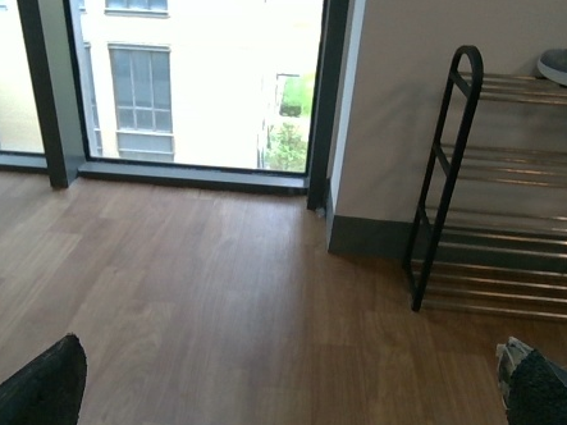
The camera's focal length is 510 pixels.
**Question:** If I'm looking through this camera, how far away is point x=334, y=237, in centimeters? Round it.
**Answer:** 129

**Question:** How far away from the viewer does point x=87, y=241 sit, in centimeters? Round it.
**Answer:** 123

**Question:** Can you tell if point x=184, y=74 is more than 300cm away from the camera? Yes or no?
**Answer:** no

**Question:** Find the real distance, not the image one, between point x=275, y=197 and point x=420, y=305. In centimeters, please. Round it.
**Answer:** 57

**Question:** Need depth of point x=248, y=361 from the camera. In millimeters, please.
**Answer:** 912

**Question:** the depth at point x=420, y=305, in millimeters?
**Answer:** 1076

